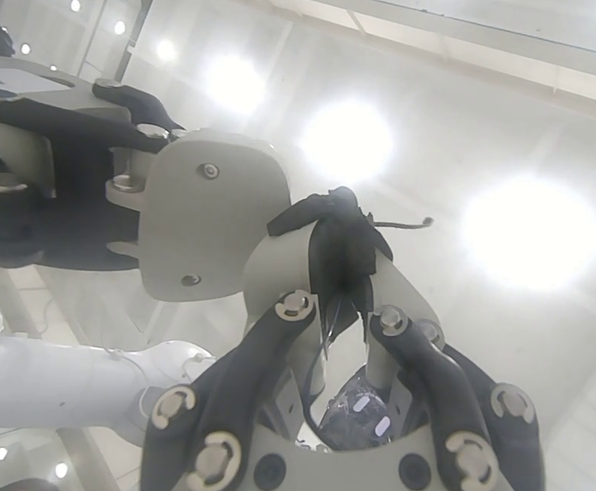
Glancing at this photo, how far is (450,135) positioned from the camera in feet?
15.966

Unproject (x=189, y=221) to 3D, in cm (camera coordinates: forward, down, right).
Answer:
(11.6, -0.8, -3.4)

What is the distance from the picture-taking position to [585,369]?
4.310 meters

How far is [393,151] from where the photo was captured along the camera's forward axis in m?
5.257

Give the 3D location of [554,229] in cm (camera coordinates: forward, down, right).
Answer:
(439.4, -23.5, 381.7)

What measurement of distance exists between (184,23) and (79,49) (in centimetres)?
244.9

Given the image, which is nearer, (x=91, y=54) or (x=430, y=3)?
(x=430, y=3)

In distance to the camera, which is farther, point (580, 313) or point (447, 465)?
point (580, 313)

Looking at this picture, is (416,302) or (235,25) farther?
(235,25)

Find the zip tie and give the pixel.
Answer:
(406,226)

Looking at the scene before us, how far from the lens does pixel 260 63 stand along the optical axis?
5.709 meters

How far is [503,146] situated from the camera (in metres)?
4.562

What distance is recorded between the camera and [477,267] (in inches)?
193.22

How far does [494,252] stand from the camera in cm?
478.8

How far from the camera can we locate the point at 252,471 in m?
0.065

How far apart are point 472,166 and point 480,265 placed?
1573mm

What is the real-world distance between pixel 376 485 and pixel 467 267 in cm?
562.4

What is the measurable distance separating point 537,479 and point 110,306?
7332 mm
